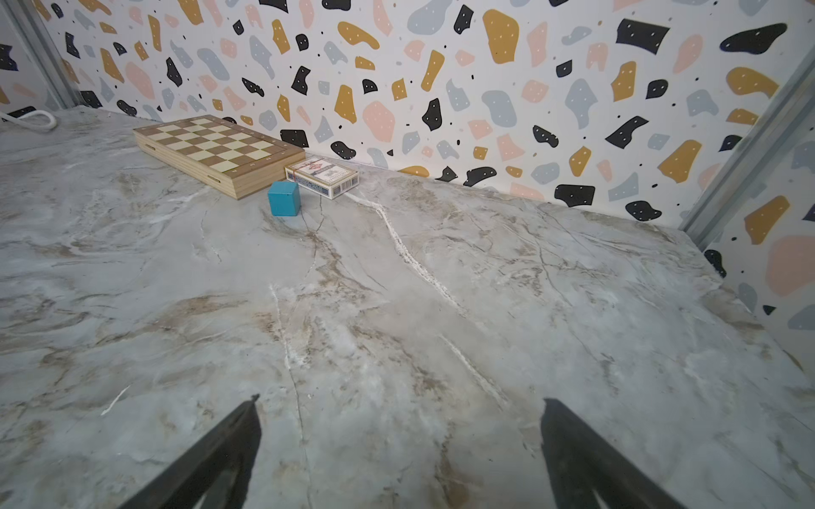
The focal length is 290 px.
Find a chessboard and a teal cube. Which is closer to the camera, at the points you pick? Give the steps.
Chessboard: pixel (233, 158), depth: about 38.7 cm
Teal cube: pixel (284, 191), depth: about 33.4 cm
Depths: 33.4 < 38.7
Answer: teal cube
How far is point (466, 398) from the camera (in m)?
0.198
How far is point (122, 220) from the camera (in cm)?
31.6
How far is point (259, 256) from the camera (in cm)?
29.0
